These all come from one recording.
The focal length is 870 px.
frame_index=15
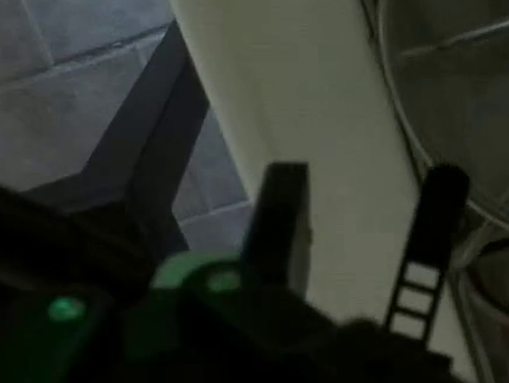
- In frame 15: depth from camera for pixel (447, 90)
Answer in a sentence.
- It's 345 mm away.
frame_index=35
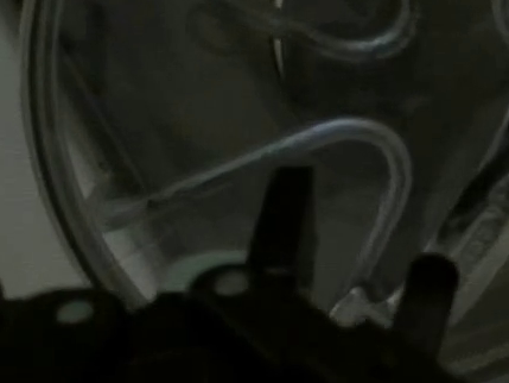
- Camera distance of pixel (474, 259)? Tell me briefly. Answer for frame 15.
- Roughly 392 mm from the viewpoint.
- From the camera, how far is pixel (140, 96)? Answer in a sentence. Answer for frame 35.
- I'd estimate 262 mm.
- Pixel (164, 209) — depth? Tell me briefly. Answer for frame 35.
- About 255 mm.
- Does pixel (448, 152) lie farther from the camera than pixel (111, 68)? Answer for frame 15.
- no
